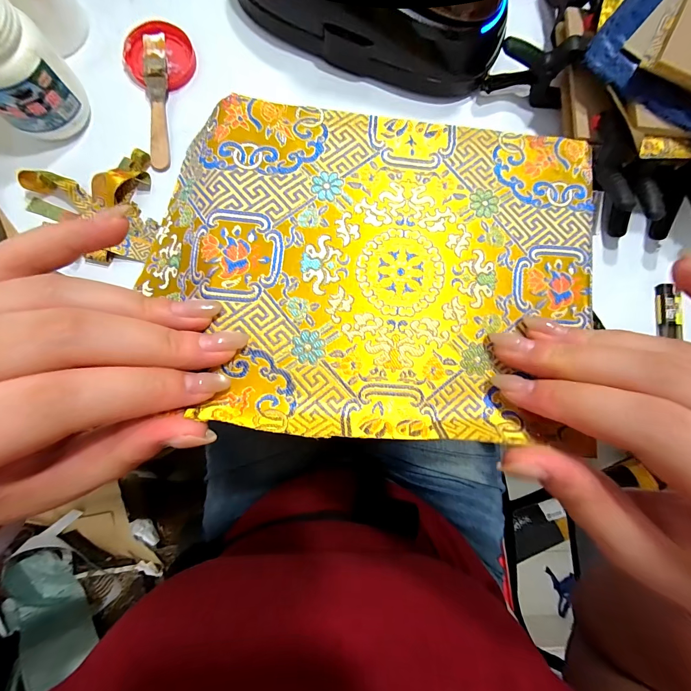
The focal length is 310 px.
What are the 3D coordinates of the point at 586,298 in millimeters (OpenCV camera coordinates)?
(118, -23, 153)

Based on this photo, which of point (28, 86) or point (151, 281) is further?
point (28, 86)

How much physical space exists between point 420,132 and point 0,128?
1.446 ft

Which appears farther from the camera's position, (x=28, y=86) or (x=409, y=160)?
(x=28, y=86)

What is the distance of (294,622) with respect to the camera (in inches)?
7.18

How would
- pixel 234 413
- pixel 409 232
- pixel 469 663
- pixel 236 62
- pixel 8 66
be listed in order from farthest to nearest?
pixel 236 62
pixel 8 66
pixel 469 663
pixel 409 232
pixel 234 413

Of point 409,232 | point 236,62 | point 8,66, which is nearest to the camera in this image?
point 409,232

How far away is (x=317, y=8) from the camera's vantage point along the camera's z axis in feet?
1.14

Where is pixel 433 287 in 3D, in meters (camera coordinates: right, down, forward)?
(0.041, -0.027, 0.148)

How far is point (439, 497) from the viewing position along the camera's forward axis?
1.392ft

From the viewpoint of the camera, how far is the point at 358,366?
0.463 feet

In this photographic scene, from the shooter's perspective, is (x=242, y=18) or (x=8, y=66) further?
(x=242, y=18)

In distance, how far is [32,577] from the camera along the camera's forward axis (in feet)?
1.85

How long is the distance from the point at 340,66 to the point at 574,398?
1.390 feet

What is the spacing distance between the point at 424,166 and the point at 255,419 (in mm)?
143

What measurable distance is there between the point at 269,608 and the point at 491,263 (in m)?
0.23

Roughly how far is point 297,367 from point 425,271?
7.5 centimetres

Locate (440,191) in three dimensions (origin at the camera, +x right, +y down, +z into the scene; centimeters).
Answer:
(4.7, -7.6, 15.4)

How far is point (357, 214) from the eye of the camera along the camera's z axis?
0.15 m

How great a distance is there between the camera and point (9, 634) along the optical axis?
0.54m

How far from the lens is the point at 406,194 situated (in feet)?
0.50

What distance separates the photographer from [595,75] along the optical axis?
1.016 ft
